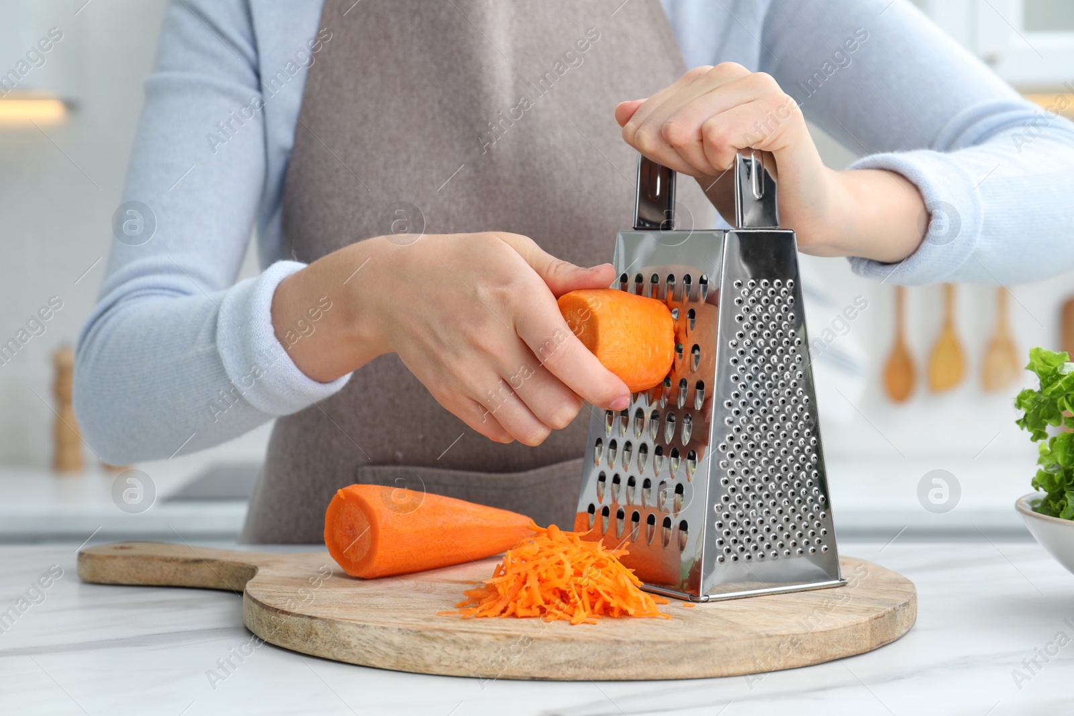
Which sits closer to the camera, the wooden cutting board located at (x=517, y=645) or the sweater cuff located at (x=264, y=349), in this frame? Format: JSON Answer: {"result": "wooden cutting board"}
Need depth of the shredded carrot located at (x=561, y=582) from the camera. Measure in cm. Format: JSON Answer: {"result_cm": 78.1}
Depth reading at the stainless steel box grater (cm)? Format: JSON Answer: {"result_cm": 83.1}
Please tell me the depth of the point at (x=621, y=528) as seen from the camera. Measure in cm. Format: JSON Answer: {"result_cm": 86.8}
